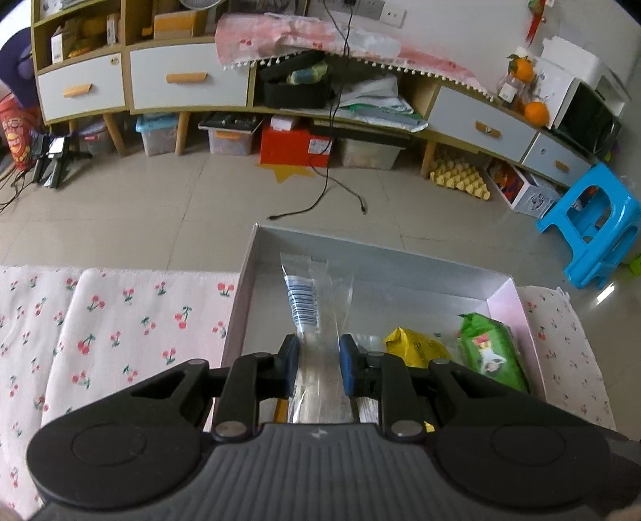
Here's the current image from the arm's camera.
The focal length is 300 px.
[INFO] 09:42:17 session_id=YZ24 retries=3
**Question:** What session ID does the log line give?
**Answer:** The session ID in the log line is YZ24.

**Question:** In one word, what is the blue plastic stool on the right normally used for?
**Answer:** Sitting

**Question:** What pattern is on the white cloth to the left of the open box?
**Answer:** Small red cherries

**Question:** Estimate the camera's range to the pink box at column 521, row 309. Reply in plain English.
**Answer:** 232 mm.

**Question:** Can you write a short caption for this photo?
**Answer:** A black robot gripper hovers over an open box of packets in a cluttered room.

